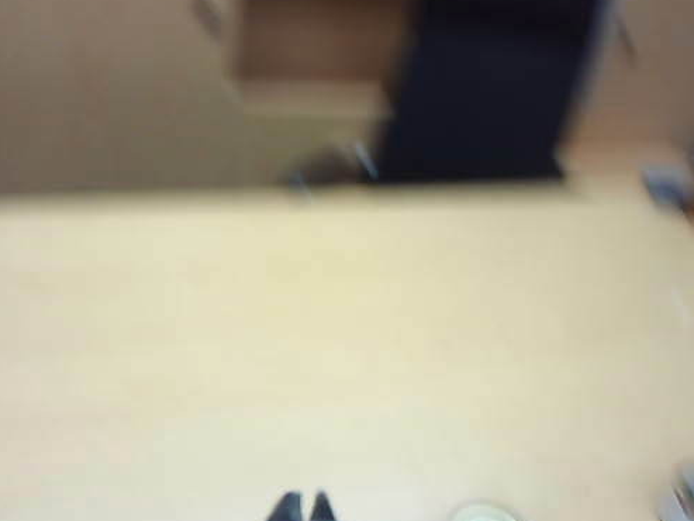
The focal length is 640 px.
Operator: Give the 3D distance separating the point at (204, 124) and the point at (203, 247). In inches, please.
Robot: 36.3 inches
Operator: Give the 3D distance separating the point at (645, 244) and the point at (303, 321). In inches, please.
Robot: 22.9 inches
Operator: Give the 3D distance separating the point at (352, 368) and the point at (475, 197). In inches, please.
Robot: 22.7 inches
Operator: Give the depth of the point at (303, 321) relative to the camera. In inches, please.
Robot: 26.7 inches
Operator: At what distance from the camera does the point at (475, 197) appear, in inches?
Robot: 43.3 inches
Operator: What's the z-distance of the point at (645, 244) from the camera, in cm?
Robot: 96.2 centimeters
